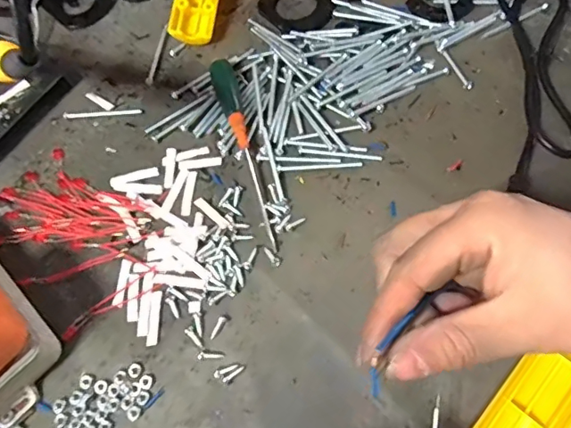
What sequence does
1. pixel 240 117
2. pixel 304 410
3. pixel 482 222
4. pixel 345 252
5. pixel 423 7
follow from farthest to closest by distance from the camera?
pixel 423 7, pixel 240 117, pixel 345 252, pixel 304 410, pixel 482 222

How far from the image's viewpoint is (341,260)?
0.31 metres

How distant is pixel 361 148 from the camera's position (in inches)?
13.36

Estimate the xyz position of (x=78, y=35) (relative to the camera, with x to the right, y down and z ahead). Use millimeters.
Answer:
(-167, -147, 414)

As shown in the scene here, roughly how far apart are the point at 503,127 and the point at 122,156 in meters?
0.26

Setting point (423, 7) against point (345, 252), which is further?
point (423, 7)

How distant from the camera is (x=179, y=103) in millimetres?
372

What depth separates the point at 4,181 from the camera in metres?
0.36

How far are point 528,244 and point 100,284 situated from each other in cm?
25.0

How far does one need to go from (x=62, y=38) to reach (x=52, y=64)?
0.03 metres

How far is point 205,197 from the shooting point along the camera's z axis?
0.34 metres

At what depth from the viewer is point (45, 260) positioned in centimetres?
33.3

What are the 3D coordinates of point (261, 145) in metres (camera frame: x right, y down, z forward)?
(-0.016, -0.047, 0.346)

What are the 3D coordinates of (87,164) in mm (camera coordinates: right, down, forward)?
(-137, -36, 362)

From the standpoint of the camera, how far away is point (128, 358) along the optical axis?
0.996 ft

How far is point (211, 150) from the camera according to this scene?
0.35 meters

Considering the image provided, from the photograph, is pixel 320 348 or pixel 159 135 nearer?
pixel 320 348

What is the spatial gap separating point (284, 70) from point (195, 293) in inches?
6.74

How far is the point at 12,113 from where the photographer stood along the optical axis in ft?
1.21

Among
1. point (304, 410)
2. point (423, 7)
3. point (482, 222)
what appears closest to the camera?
point (482, 222)

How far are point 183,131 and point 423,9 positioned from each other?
0.21 metres

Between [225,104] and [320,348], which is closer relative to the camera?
[320,348]

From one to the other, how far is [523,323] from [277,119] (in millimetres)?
224
